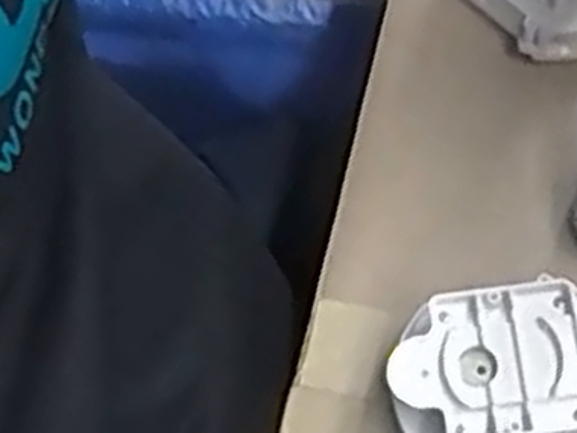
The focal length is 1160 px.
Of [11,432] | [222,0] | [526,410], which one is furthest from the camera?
[222,0]

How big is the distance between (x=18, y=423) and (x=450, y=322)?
0.401 ft

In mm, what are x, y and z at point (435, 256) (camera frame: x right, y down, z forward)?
(50, 13, 396)

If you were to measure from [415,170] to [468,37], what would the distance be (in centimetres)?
5.6

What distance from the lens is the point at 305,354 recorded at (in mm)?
385

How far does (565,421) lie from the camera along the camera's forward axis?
1.047 ft

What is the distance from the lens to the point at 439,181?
16.09 inches

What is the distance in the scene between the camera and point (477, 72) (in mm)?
423

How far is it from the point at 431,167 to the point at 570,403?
0.388 feet

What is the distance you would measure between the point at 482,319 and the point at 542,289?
20 mm

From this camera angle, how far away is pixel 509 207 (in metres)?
0.399

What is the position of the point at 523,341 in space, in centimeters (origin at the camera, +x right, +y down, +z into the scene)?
(6.7, 3.6, 32.8)

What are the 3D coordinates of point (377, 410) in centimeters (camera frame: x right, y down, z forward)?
(2.9, 6.3, 37.7)

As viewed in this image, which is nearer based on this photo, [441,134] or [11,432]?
[11,432]

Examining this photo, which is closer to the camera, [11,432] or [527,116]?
[11,432]

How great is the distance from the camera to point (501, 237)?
396 millimetres

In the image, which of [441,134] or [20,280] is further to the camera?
[441,134]

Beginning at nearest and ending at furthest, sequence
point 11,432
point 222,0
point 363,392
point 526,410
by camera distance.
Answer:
1. point 11,432
2. point 526,410
3. point 363,392
4. point 222,0

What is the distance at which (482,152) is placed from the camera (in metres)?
0.410

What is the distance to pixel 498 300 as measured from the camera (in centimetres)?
33.3

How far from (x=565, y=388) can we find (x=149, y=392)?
4.64 inches

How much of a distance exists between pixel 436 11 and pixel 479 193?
0.074m

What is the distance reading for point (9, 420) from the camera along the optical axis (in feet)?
0.951
